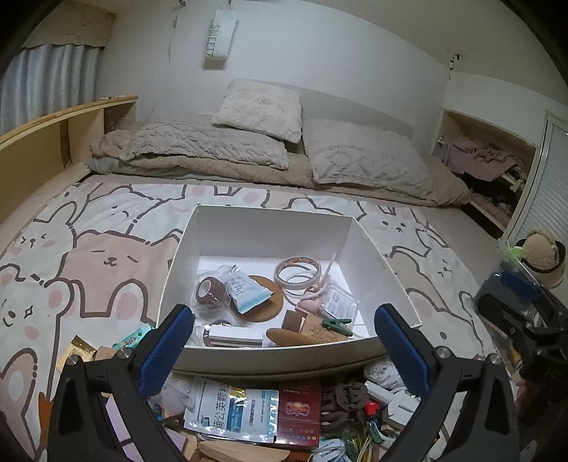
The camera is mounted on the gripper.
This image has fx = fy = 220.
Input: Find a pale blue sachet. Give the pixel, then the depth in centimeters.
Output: (244, 289), 33.9 centimetres
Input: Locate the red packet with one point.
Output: (297, 409)
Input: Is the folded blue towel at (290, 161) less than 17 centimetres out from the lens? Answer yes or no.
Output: can't see any folded blue towel
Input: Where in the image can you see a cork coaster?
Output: (270, 302)
